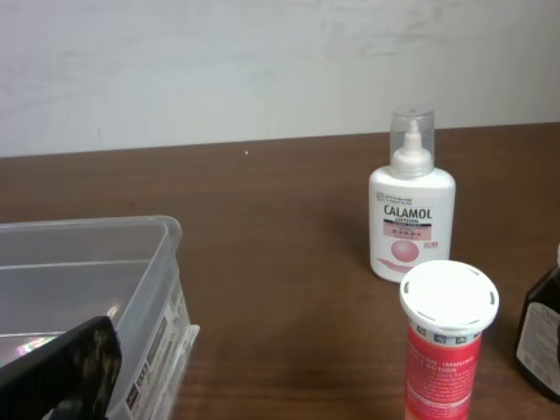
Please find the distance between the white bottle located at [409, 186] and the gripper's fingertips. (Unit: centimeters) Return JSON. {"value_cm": 21.6}
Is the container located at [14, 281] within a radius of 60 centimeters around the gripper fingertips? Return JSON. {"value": true}
